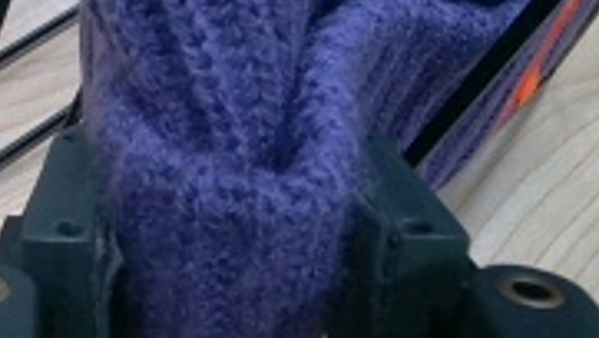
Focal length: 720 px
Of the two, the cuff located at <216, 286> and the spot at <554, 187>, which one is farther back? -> The spot at <554, 187>
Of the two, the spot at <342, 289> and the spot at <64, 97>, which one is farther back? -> The spot at <64, 97>
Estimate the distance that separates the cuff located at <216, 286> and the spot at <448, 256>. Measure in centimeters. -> 2.3 centimeters
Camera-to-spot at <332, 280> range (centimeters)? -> 8.3 centimeters
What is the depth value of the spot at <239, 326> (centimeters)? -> 8.0 centimeters
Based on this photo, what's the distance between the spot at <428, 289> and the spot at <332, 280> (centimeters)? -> 1.2 centimeters
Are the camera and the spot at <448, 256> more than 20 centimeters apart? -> Nope
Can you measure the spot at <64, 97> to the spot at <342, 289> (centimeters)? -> 16.7 centimeters
